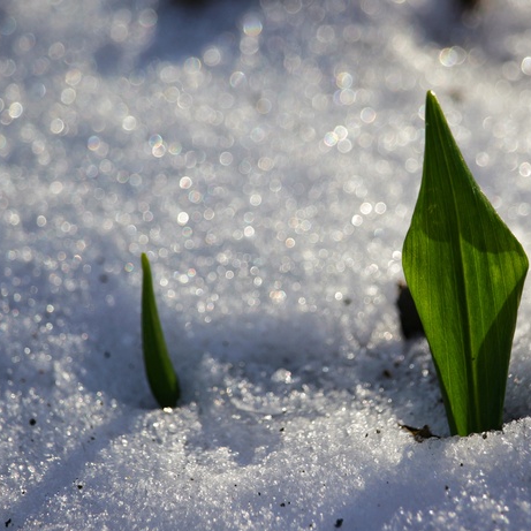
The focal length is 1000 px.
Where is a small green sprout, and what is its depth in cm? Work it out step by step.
Location: (463, 281)
Edge pixels: (431, 92), (484, 431)
Span in pixels = √((484 - 431)² + (431 - 92)²) = 343 px
Real span ≈ 7.5 cm
Distance = focal length · real span / span in pixels = 1000 · 7.5 / 343 = 21.9 cm
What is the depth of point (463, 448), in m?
0.225
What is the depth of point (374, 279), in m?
0.281
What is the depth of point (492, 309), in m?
0.221
